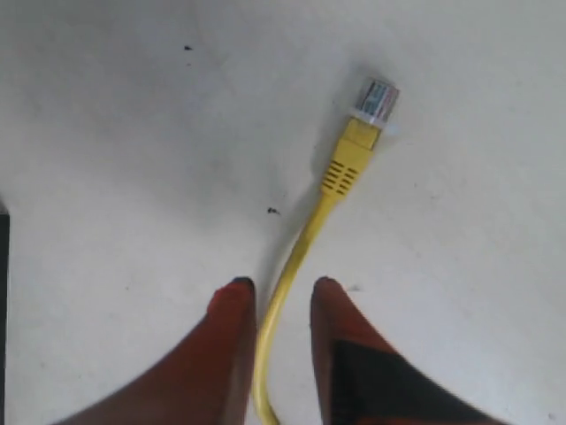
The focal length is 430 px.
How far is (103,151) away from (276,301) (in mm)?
80

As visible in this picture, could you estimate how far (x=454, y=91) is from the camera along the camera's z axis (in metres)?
0.140

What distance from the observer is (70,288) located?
15.8 cm

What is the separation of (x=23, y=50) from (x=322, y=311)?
0.136 m

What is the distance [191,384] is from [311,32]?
114 mm

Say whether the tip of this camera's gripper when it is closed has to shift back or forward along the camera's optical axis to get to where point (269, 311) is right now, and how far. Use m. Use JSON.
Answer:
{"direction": "forward", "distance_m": 0.028}

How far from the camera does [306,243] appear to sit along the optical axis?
0.143 metres

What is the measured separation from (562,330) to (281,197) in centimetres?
10.1

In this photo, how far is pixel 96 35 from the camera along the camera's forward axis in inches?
5.94

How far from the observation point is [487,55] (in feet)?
0.455

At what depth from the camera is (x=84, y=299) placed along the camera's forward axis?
0.158 metres

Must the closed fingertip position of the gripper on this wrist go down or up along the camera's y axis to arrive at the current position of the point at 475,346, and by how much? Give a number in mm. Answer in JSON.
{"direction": "down", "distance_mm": 19}

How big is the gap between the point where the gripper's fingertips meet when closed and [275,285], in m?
0.031

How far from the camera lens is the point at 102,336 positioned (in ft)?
0.519

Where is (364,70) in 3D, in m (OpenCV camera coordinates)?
(0.027, -0.040, 0.143)

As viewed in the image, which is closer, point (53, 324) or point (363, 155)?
point (363, 155)

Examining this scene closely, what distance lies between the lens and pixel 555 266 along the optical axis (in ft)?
0.463

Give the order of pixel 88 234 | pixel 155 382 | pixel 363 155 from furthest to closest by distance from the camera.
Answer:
1. pixel 88 234
2. pixel 363 155
3. pixel 155 382

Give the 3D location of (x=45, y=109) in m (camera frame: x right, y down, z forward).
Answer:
(-0.083, -0.029, 0.155)

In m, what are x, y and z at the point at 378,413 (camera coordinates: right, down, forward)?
(0.014, 0.032, 0.063)

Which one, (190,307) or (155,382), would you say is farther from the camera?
(190,307)

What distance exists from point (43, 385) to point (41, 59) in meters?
0.118

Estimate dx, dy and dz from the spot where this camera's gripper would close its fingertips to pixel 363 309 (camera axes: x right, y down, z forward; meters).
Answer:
(0.026, 0.008, 0.028)

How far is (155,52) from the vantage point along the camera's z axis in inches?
5.87

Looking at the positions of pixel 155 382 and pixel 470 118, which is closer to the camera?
pixel 155 382

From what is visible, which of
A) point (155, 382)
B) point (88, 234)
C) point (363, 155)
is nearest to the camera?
point (155, 382)
